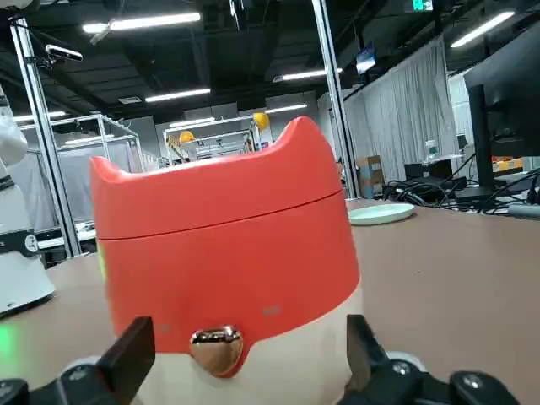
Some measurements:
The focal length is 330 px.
Tell me how far it is between the cooker seen at [245, 288] and the latch seen at [217, 348]. Looks like 31 millimeters.
Looking at the latch seen at [217, 348], how wide is it? I'd put it at 25 millimeters.
